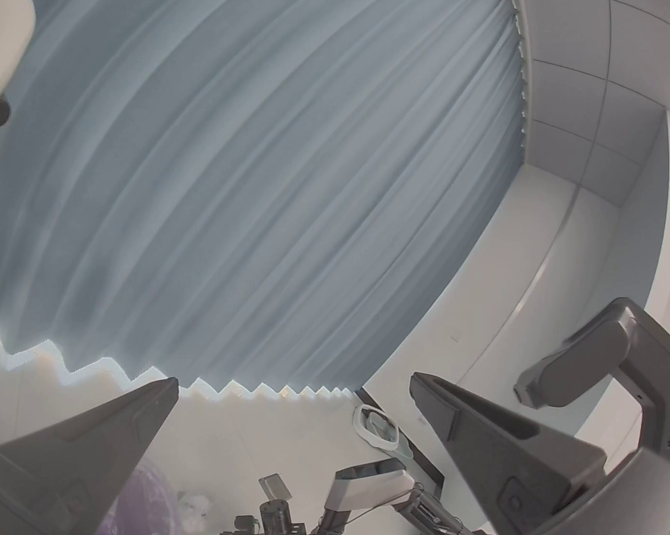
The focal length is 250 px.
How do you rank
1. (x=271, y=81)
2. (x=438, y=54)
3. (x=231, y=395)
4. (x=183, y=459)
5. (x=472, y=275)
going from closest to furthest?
(x=271, y=81) < (x=183, y=459) < (x=438, y=54) < (x=231, y=395) < (x=472, y=275)

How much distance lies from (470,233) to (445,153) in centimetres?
88.7

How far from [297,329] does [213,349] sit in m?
0.361

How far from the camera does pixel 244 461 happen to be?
2.435 ft

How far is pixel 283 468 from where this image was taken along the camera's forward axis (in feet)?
2.757

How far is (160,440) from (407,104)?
139.2 cm

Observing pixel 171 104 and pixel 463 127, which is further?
pixel 463 127

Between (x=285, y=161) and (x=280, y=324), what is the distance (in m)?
0.599

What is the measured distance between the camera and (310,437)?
115.8cm

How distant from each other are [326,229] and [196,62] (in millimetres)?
596

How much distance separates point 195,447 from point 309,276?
2.406ft

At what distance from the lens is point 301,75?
53.9cm

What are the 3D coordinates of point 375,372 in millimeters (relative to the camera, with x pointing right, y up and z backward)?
(363, -894, -2069)

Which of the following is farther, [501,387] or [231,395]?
[501,387]

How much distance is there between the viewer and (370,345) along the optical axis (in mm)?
1622

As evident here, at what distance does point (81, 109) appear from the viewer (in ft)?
0.781

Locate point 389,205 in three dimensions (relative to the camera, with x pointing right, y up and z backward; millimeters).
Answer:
(218, 241, -971)

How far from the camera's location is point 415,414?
6.047 feet

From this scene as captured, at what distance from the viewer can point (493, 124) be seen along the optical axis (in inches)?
48.35

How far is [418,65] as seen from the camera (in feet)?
2.339

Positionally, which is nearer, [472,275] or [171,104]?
[171,104]

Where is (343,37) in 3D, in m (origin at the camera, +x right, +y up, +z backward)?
(0.053, 0.645, -0.547)

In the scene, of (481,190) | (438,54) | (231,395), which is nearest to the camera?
(438,54)
